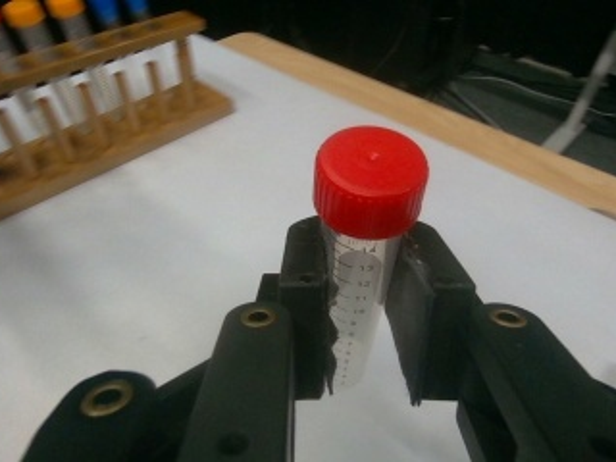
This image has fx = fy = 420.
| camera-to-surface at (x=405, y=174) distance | 69 mm. |
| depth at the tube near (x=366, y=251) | 79 mm. |
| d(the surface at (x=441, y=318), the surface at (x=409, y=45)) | 1611 mm. |
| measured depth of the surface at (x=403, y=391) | 235 mm. |
